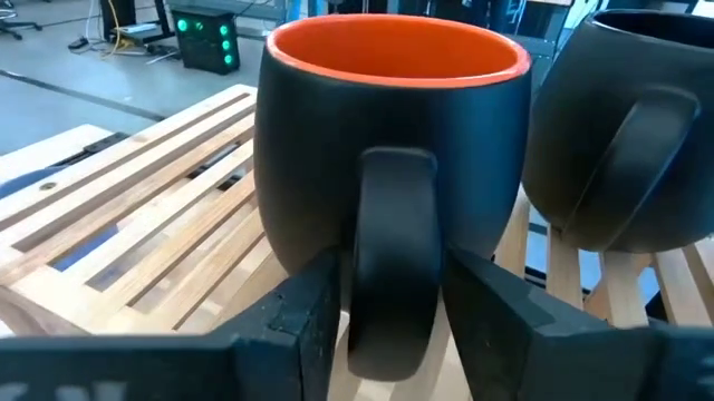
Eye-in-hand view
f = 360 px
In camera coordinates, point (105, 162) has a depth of 24.4 centimetres.
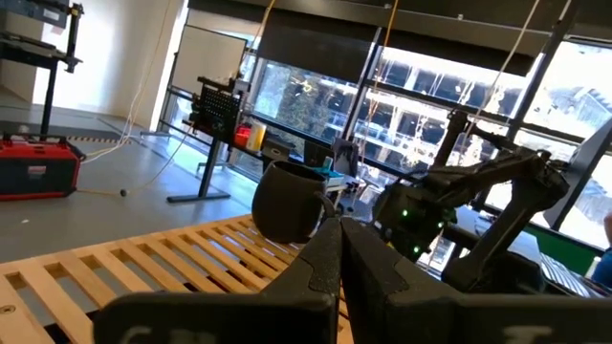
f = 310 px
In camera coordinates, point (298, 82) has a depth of 383.4 centimetres.
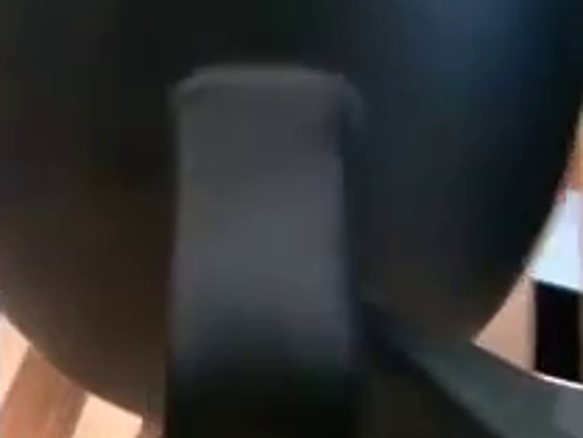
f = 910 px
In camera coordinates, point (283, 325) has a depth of 8.4 centimetres.
